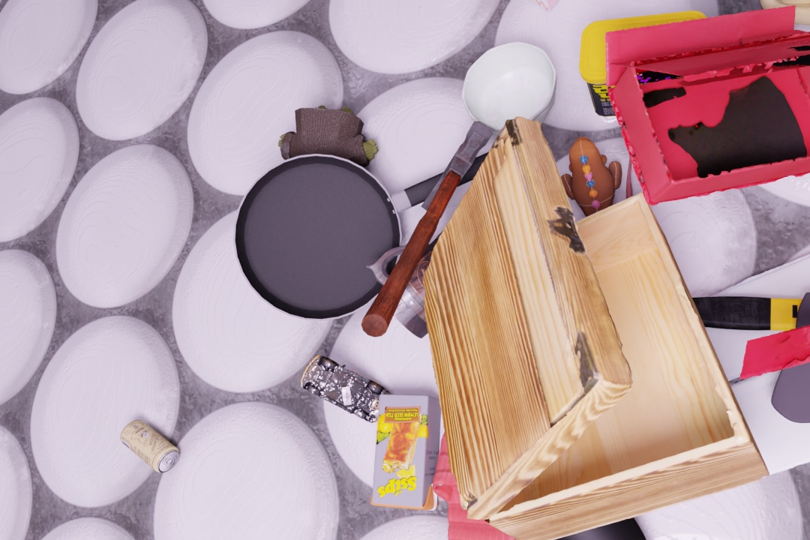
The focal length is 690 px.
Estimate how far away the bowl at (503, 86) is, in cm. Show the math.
Endpoints: (462, 85), (555, 85)
Real size: about 11.5 cm
Size in the image = 555 - 462 = 93 px
Depth = focal length * real size / size in the image = 690 * 11.5 / 93 = 85.3 cm
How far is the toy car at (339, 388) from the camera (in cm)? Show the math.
Endpoints: (302, 375), (379, 413)
Real size: about 10.5 cm
Size in the image = sqrt((379 - 302)^2 + (413 - 375)^2) = 86 px
Depth = focal length * real size / size in the image = 690 * 10.5 / 86 = 84.2 cm
